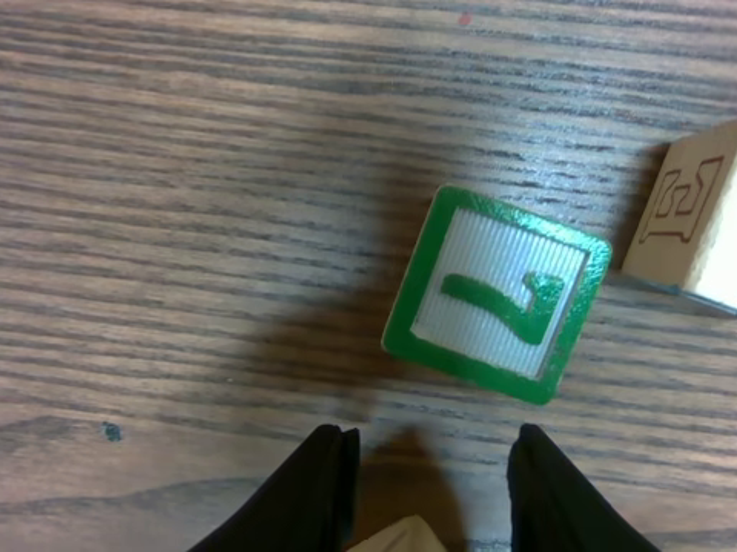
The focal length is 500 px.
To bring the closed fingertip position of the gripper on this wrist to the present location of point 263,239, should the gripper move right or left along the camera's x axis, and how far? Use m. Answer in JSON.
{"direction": "left", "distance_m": 0.032}

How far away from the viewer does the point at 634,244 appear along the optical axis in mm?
100

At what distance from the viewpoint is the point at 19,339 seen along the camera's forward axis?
0.125 m

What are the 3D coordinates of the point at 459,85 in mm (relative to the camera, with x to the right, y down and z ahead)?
(20, -41, 106)

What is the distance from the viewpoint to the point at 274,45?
0.111 metres

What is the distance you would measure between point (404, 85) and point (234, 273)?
2.23 inches

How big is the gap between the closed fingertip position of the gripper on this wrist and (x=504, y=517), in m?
0.038

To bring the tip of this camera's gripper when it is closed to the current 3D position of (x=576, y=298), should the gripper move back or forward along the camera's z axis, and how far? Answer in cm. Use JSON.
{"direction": "back", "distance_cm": 1.8}

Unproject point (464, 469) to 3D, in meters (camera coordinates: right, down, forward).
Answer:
(0.022, 0.045, 0.114)

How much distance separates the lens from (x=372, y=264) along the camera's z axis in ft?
0.367

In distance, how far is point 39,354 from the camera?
0.409 feet

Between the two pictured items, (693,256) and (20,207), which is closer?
(693,256)

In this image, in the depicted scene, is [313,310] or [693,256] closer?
[693,256]

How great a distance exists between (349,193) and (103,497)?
3.73 inches

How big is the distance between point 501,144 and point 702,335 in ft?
0.203

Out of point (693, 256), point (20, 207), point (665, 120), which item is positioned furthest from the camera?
point (20, 207)

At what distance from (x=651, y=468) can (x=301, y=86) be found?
0.117m

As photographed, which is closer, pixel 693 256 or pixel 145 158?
pixel 693 256

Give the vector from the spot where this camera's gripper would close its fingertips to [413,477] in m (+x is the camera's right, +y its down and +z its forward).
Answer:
(0.002, 0.013, 0.021)

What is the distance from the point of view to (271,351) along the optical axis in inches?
4.60

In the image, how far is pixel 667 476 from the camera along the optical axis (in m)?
0.108

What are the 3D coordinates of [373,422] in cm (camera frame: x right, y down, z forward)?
(0.1, 3.4, 11.6)

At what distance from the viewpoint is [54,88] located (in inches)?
4.65

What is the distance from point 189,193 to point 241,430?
0.056 meters

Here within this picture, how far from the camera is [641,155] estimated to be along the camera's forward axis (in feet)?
0.335

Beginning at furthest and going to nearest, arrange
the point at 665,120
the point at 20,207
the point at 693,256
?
the point at 20,207, the point at 665,120, the point at 693,256

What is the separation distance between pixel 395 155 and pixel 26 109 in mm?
84
